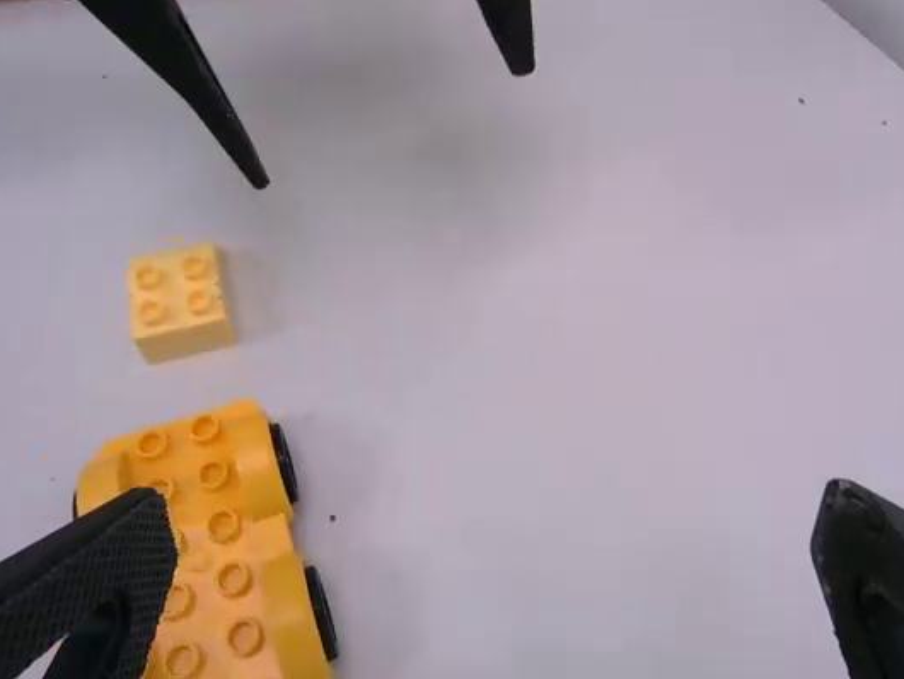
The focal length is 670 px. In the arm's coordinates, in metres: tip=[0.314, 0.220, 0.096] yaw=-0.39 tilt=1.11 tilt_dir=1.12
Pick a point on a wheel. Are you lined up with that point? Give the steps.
Wheel: pixel (319, 603)
Going straight down, the gripper lands at: (442, 661)
Error right in the image ≈ -0.036 m
Error up in the image ≈ 0.012 m
Image right, in the arm's axes = (cos(yaw), sin(yaw)) = (cos(-0.39), sin(-0.39)) = (0.925, -0.380)
Image up, in the arm's axes = (-sin(yaw), cos(yaw)) = (0.380, 0.925)
Move = error right × image right + error up × image up = -0.036 × (0.925, -0.380) + 0.012 × (0.380, 0.925) = (-0.029, 0.025) m
New position = tip + move = (0.314, 0.220) + (-0.029, 0.025) = (0.285, 0.245) m
Length of the move = √((-0.029)² + 0.025²) = 0.038 m
Lined up (within 0.02 m)? 0.038 ≥ 0.02, so no
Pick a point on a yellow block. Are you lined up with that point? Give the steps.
Yellow block: pixel (179, 313)
Going straight down, the gripper lands at: (442, 661)
Error right in the image ≈ -0.099 m
Error up in the image ≈ 0.105 m
Image right, in the arm's axes = (cos(yaw), sin(yaw)) = (cos(-0.39), sin(-0.39)) = (0.925, -0.380)
Image up, in the arm's axes = (-sin(yaw), cos(yaw)) = (0.380, 0.925)
Move = error right × image right + error up × image up = -0.099 × (0.925, -0.380) + 0.105 × (0.380, 0.925) = (-0.052, 0.135) m
New position = tip + move = (0.314, 0.220) + (-0.052, 0.135) = (0.262, 0.355) m
Length of the move = √((-0.052)² + 0.135²) = 0.145 m
Lined up (within 0.02 m)? 0.145 ≥ 0.02, so no
